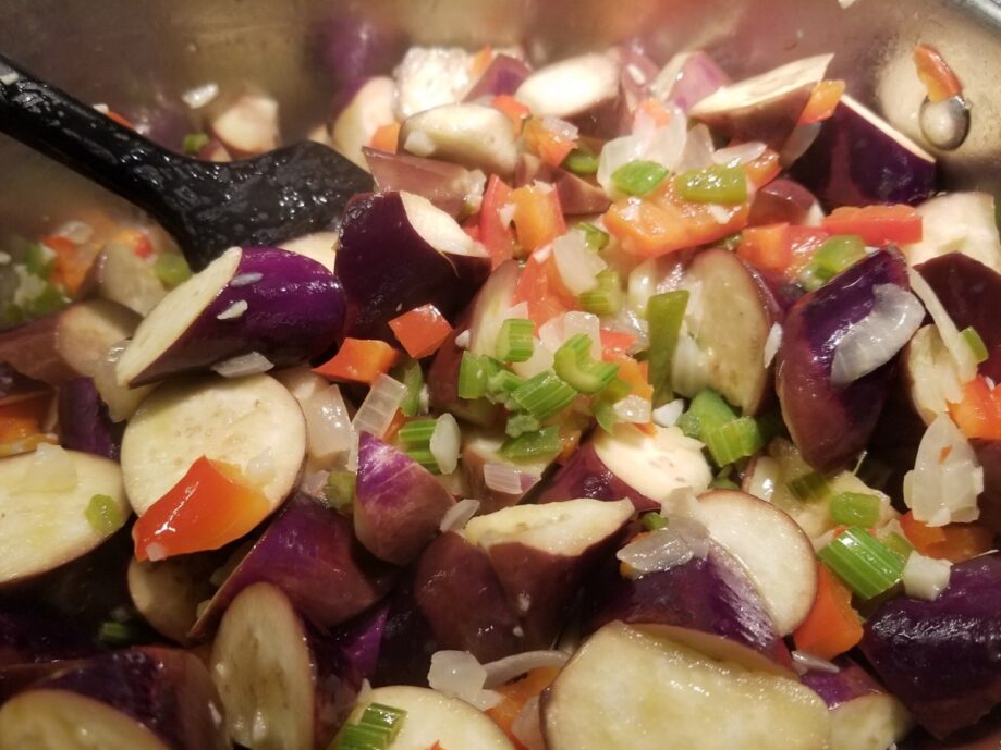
> To grasp the purple eggplant skin at 813,359, what opening width is needed? Report lengths in m. Number only.
0.026
> Does the sliced eggplant at 237,317 fit in 0.01 metres of space side to side?
No.
> I want the one farther from the camera, the chopped celery at 663,340 or the orange bell pepper piece at 199,513.
chopped celery
> Longest dimension, the orange bell pepper piece at 199,513 vs the sliced eggplant at 237,317: which is greater?
sliced eggplant
> What's the orange bell pepper piece at 199,513's width? Report lengths in m. Number only.
0.017
> Need to know how long the chopped celery at 663,340 is before moving on. Report lengths in m. Number only.
0.028
